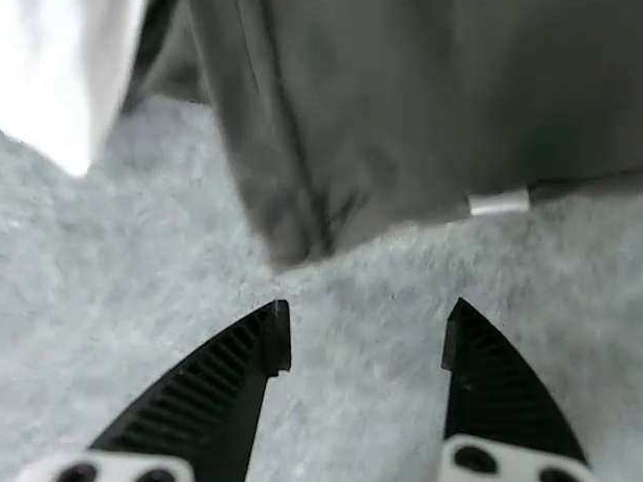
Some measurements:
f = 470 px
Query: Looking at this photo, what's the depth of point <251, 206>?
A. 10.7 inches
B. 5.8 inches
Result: B.
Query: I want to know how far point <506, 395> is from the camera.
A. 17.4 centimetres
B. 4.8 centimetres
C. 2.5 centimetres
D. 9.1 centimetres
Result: D.
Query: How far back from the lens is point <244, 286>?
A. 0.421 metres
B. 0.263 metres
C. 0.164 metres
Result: C.
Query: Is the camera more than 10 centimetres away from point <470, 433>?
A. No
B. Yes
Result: A.
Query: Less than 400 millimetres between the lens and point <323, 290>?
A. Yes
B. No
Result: A.
